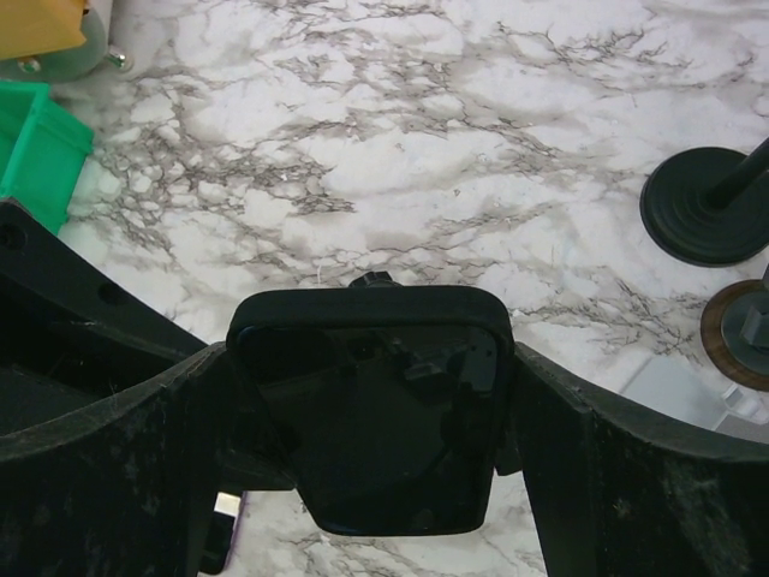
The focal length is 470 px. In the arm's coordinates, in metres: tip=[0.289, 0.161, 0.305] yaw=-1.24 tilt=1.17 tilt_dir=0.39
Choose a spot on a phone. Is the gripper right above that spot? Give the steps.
Phone: pixel (374, 421)
Spot straight below the gripper: (369, 353)
Gap right in the image ≈ 0.002 m
Gap up in the image ≈ -0.021 m
Image right, in the arm's axes = (cos(yaw), sin(yaw)) = (cos(-1.24), sin(-1.24)) = (0.325, -0.946)
Image up, in the arm's axes = (-sin(yaw), cos(yaw)) = (0.946, 0.325)
Move = gap right × image right + gap up × image up = 0.002 × (0.325, -0.946) + (-0.021) × (0.946, 0.325) = (-0.019, -0.009) m
Target = tip + move = (0.289, 0.161) + (-0.019, -0.009) = (0.270, 0.152) m
Distance to move = √((-0.019)² + (-0.009)²) = 0.021 m
Lined up (within 0.02 m)? 0.021 ≥ 0.02, so no
